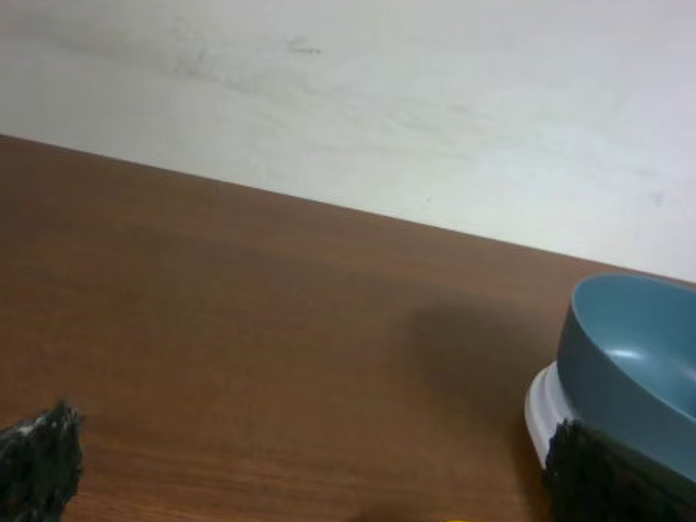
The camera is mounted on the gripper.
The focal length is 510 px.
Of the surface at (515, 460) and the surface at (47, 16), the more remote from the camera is the surface at (47, 16).
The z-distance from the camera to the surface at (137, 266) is 17 inches.
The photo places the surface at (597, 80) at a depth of 22 inches.
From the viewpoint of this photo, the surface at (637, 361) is 15 inches away.
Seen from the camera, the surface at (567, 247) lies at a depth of 26 inches.
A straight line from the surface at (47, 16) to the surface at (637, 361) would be 26 inches long.
